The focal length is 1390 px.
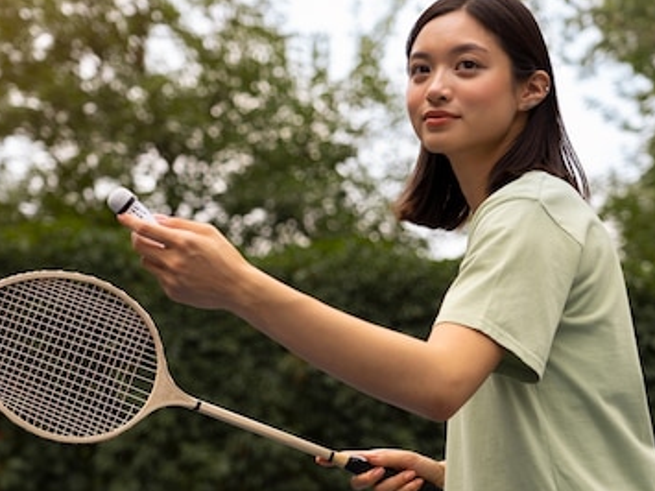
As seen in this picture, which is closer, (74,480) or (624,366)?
(624,366)

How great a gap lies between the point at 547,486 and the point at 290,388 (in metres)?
5.01

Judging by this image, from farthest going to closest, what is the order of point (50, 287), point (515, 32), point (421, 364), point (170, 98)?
point (170, 98)
point (50, 287)
point (515, 32)
point (421, 364)

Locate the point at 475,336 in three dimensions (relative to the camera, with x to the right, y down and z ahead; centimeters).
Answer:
(19, 12, 184)

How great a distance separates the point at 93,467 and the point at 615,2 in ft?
25.8

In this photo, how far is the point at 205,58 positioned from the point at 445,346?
34.1 ft

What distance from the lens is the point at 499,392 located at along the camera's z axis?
2007mm

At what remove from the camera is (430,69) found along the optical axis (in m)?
2.17

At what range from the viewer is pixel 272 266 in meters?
7.06

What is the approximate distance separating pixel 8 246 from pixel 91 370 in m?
4.08

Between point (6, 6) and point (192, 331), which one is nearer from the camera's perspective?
point (192, 331)

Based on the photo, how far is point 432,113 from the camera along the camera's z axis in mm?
2121

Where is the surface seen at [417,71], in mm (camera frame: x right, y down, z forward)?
(142, -274, 2194)

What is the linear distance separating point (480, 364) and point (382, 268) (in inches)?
206

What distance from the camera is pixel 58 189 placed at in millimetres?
11570

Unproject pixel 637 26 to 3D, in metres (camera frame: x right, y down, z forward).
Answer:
(2.85, -2.01, 12.89)

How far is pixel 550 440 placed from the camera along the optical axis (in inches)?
77.3

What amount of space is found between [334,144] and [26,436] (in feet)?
20.5

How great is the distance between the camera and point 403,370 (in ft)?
5.80

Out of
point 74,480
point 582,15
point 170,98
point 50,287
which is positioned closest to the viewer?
point 50,287

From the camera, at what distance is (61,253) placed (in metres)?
6.92

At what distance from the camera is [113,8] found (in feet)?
39.2

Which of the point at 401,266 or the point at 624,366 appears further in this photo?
the point at 401,266
